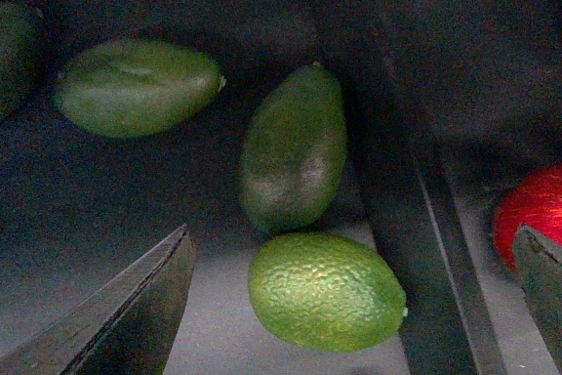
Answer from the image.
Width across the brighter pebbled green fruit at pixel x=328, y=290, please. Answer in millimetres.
54 millimetres or so.

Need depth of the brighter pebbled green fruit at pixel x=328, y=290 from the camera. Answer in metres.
Somewhere near 0.177 metres.

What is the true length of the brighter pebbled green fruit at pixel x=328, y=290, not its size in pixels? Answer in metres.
Somewhere around 0.076 metres.

